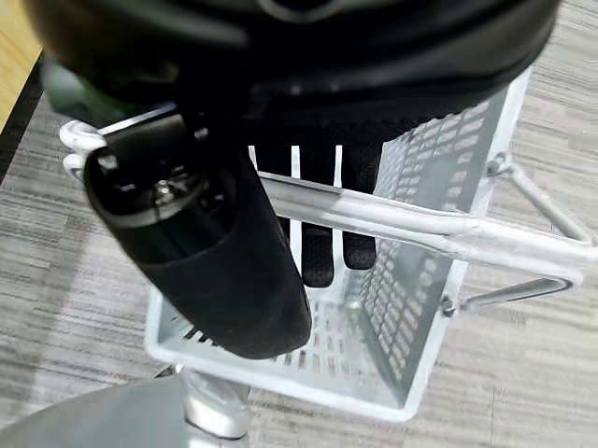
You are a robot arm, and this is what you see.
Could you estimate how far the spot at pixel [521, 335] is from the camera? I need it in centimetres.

64.4 cm

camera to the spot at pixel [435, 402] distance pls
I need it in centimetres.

60.2 cm

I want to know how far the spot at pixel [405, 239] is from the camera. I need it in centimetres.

11.6 cm

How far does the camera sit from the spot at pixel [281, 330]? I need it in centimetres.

9.9 cm

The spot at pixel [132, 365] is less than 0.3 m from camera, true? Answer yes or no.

no

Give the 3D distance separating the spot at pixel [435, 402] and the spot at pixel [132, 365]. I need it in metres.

0.642 m

